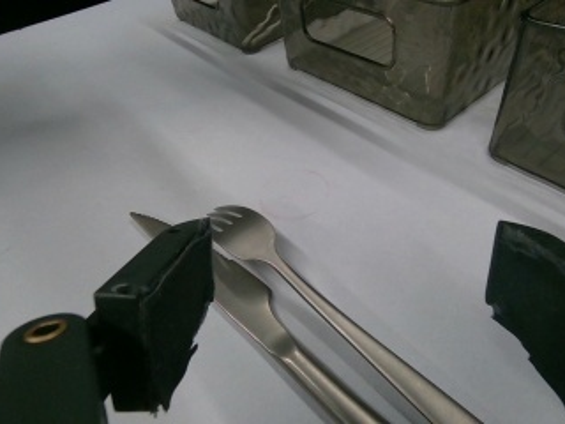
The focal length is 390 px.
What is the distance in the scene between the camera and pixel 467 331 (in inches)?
5.73

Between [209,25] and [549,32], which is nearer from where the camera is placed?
[549,32]

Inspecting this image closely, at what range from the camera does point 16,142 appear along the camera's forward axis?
0.307 metres

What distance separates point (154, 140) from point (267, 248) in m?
0.149

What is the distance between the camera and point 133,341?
2.53 inches

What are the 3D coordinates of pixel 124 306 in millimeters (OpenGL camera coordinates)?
(-25, -15, -63)

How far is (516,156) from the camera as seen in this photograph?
0.641 ft

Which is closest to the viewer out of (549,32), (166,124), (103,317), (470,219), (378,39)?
(103,317)

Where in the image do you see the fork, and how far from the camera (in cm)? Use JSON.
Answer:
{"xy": [246, 234], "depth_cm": 17.4}

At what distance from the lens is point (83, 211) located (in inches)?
9.33

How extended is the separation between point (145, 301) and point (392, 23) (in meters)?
0.208

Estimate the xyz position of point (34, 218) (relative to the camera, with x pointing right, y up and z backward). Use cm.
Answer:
(-14.8, -0.4, -24.1)

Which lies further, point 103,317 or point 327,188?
point 327,188

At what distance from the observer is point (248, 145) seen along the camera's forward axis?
0.836ft

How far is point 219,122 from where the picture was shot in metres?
0.279

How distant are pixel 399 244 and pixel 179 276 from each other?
0.423 ft

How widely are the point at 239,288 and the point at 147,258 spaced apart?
0.106m

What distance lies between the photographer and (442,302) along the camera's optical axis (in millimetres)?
156
